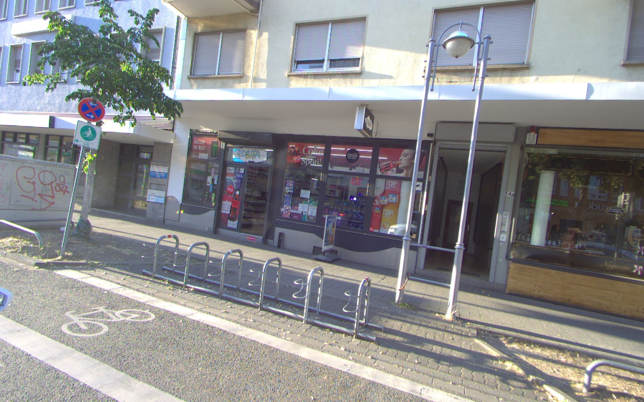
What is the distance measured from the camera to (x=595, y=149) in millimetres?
6812

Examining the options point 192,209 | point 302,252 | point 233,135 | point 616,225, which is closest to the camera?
point 302,252

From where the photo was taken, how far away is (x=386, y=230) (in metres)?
8.65

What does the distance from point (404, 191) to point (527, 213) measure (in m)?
5.52

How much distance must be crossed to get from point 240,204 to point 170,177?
3.12 metres

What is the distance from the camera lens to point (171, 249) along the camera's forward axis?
25.4 feet

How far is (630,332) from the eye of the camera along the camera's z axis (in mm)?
5686

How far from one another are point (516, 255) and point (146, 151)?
637 inches

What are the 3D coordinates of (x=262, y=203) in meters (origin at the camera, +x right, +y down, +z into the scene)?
(-2.41, -0.26, 13.09)

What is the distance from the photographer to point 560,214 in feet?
50.9

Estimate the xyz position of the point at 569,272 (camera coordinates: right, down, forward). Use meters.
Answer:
(5.15, 1.27, 6.93)

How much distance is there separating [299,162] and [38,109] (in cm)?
1333

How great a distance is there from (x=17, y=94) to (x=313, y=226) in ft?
53.1

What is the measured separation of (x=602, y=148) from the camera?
22.5ft

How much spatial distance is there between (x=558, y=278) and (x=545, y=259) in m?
0.46

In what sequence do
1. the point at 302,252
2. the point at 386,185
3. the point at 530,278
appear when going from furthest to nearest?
the point at 302,252 > the point at 386,185 > the point at 530,278

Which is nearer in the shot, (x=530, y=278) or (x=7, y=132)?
(x=530, y=278)

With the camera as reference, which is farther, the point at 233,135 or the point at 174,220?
the point at 174,220

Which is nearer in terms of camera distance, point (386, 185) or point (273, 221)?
point (386, 185)

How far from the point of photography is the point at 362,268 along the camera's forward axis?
27.3 ft

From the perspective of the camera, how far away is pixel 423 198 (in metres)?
8.19

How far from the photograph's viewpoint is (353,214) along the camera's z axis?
10.4 meters

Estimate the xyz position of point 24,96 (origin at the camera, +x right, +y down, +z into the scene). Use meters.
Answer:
(-13.69, -5.01, 15.17)
